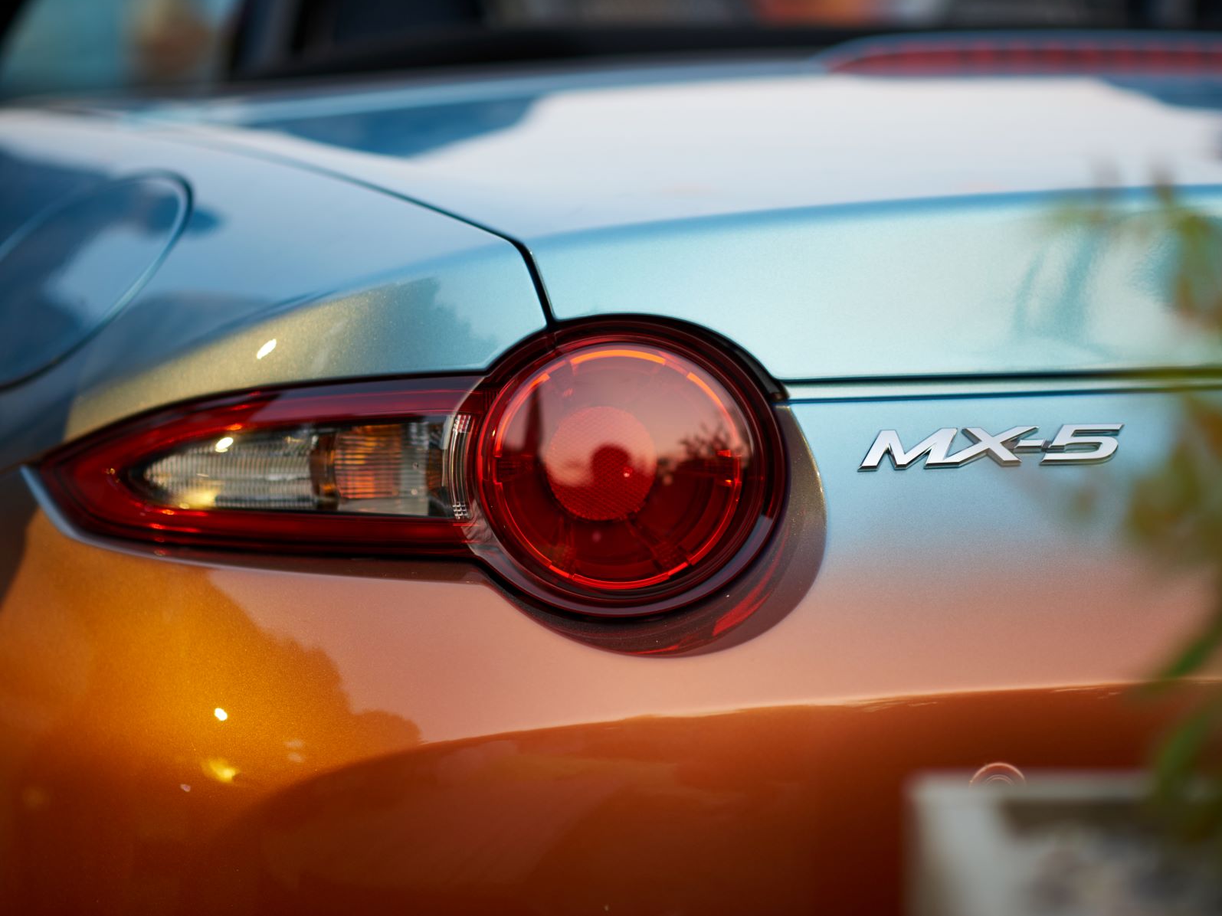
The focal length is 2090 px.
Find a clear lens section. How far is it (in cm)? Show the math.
Location: (313, 469)
Edges: (131, 478), (446, 464)
Apparent size = √((446 − 131)² + (478 − 464)²) = 315 px
Real size ≈ 16.5 cm
Depth = focal length × real size / apparent size = 2090 × 16.5 / 315 = 109.5 cm
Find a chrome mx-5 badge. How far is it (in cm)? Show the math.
Location: (999, 446)
Edges: (866, 454), (1117, 440)
Apparent size = √((1117 − 866)² + (454 − 440)²) = 251 px
Real size ≈ 12.7 cm
Depth = focal length × real size / apparent size = 2090 × 12.7 / 251 = 105.7 cm
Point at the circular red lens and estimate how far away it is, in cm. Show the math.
Location: (627, 472)
Edges: (477, 461), (775, 483)
Apparent size = √((775 − 477)² + (483 − 461)²) = 299 px
Real size ≈ 15.3 cm
Depth = focal length × real size / apparent size = 2090 × 15.3 / 299 = 106.9 cm
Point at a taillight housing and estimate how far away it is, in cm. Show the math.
Location: (468, 469)
Edges: (43, 475), (782, 464)
Apparent size = √((782 − 43)² + (475 − 464)²) = 739 px
Real size ≈ 38.2 cm
Depth = focal length × real size / apparent size = 2090 × 38.2 / 739 = 108.0 cm
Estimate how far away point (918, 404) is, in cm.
106.3
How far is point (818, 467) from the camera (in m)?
1.069
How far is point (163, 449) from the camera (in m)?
1.121
